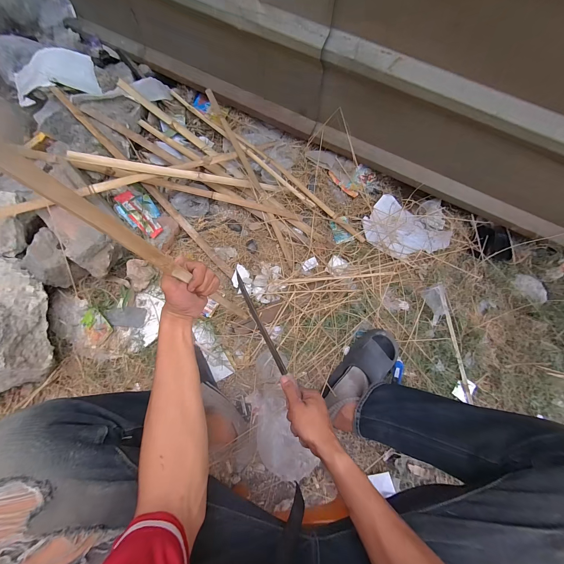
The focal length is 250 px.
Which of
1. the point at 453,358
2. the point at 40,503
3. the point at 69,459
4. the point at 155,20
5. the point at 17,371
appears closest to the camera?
the point at 40,503

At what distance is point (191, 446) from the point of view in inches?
13.42

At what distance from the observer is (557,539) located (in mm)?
314

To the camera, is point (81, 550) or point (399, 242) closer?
point (81, 550)

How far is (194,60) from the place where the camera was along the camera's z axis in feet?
2.976

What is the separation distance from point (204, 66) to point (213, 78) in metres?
0.044

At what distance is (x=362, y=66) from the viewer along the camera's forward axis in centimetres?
66.4

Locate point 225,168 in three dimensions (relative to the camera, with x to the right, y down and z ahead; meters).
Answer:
(-0.197, -0.399, 0.896)

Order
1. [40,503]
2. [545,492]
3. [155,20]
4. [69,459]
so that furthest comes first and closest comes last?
[155,20] → [545,492] → [69,459] → [40,503]

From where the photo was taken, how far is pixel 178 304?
1.333ft

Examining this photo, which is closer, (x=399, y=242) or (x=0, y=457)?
(x=0, y=457)

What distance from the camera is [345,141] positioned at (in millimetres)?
884

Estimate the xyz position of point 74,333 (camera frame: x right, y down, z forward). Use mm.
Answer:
(-619, 153, 761)

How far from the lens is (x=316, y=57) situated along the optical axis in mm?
673

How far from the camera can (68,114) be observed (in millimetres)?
842

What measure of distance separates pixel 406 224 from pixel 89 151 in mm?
1107

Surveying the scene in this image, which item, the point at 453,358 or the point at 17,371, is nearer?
the point at 17,371

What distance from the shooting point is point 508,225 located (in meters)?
0.825

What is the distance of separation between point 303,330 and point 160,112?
956mm

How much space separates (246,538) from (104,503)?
0.204 metres

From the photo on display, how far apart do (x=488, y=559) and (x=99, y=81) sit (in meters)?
1.587

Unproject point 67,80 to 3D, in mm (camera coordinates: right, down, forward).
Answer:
(-746, -702, 886)

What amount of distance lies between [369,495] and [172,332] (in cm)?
37.4
